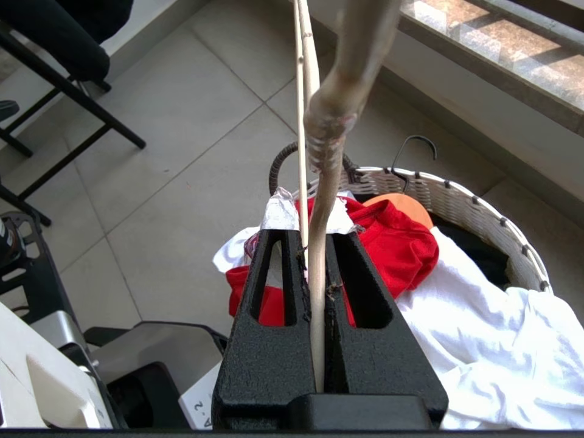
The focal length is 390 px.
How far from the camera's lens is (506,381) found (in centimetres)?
35.8

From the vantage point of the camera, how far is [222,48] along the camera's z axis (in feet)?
4.147

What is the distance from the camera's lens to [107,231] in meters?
1.127

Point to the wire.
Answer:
(319, 267)

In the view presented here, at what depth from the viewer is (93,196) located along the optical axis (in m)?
1.212

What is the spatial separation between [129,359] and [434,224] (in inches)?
20.32

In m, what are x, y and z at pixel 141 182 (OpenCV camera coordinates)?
(-0.451, -0.108, 1.157)

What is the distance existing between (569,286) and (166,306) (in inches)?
32.60

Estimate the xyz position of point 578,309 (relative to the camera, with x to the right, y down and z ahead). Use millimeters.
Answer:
(476, 152, 680)

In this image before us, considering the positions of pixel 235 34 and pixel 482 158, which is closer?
pixel 482 158

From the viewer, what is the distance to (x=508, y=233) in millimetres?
436

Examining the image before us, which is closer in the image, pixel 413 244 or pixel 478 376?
pixel 478 376

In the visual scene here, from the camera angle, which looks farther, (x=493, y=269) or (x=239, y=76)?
(x=239, y=76)

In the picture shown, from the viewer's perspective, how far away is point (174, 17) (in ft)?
4.482

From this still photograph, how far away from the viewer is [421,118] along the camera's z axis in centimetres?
91.7

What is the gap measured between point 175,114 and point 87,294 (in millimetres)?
598

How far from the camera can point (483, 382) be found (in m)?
0.364

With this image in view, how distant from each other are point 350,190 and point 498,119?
0.322 metres
